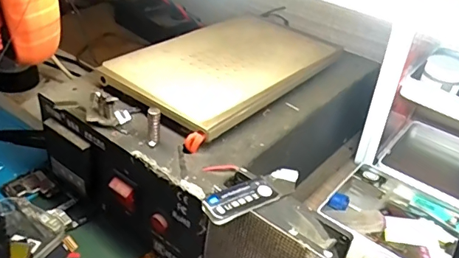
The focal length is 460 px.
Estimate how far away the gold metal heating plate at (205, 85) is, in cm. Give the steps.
Opposite edges: (97, 68), (342, 49)
Real size ≈ 19.9 cm
Apparent size = √((342 − 97)² + (68 − 49)²) = 246 px
Depth = focal length × real size / apparent size = 460 × 19.9 / 246 = 37.2 cm
